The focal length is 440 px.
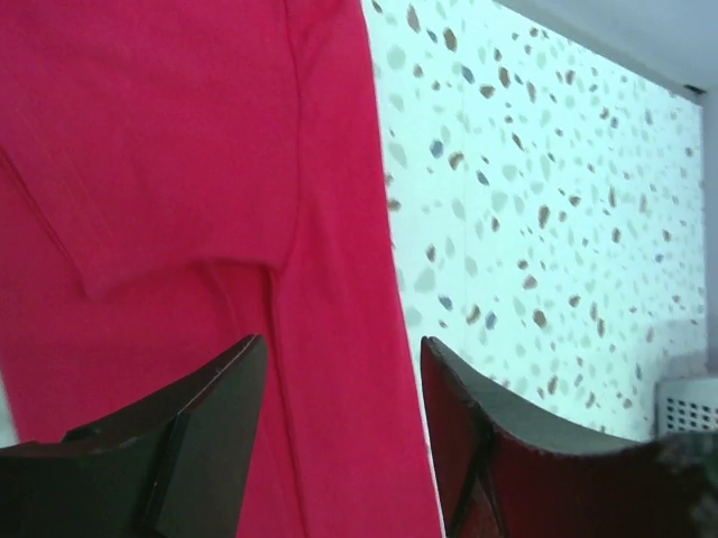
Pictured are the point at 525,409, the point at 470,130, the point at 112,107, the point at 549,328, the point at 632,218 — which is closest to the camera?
the point at 525,409

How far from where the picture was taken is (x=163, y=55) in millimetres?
244

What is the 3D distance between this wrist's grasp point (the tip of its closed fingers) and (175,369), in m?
0.136

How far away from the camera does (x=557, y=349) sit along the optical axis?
441mm

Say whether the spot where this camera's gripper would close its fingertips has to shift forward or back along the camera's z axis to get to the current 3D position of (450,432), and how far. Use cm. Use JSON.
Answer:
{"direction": "back", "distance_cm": 4.8}

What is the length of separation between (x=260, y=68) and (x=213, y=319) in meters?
0.159

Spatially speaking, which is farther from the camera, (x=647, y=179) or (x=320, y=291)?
(x=647, y=179)

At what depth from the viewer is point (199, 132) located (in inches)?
9.97

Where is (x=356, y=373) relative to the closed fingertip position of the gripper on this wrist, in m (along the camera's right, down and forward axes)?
(0.001, 0.046, 0.158)

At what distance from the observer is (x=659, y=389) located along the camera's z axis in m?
0.548

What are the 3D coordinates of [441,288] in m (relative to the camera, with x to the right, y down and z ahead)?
(0.061, 0.013, 0.357)

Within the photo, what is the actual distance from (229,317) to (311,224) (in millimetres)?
80

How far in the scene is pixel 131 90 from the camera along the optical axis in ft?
0.770

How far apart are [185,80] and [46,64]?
6.6cm

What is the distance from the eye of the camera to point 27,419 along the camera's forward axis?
0.675ft

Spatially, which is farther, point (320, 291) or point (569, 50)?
point (569, 50)

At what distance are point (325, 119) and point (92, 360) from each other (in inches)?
7.87

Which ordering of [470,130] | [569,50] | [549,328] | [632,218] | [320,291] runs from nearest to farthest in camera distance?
[320,291] < [470,130] < [549,328] < [569,50] < [632,218]

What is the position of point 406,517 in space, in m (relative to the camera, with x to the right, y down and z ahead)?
(0.030, 0.184, 0.326)

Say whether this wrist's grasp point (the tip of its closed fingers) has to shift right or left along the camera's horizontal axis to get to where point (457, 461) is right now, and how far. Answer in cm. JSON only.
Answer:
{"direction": "right", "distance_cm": 2.8}

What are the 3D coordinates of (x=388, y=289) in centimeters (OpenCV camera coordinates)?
(1.6, 1.3, 32.2)

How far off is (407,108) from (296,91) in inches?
3.82

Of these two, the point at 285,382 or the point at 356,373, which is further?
the point at 356,373

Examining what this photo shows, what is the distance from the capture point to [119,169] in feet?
0.756

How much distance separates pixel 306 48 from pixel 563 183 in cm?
30.2

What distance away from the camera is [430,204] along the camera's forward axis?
353 millimetres

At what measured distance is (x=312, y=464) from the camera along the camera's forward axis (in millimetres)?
284
